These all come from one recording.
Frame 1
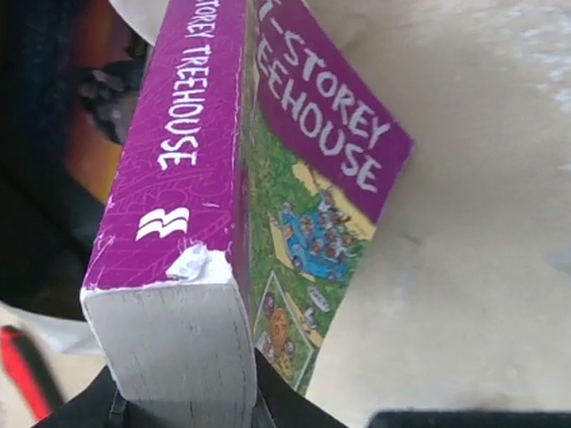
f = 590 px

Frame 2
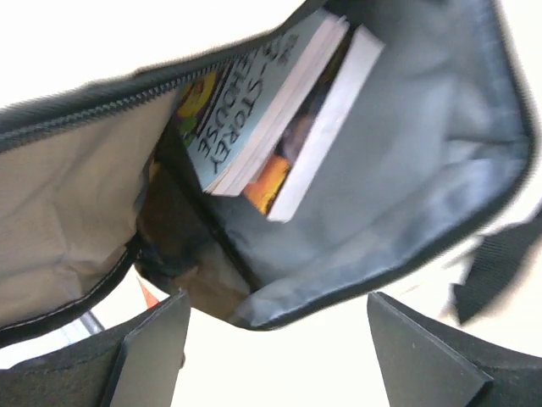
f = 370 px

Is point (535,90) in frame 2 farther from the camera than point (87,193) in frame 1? No
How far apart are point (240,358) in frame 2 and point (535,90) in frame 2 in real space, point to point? 29.5 cm
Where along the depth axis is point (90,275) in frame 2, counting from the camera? 21.9 cm
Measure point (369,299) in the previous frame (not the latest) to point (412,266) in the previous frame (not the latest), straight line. 2.9 cm
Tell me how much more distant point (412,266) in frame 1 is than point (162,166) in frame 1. 19.0 cm
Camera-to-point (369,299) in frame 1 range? 30.7 cm
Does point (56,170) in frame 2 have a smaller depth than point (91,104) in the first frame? Yes
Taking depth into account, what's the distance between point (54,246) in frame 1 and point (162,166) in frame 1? 28.4 cm
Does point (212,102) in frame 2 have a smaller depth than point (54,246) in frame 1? Yes
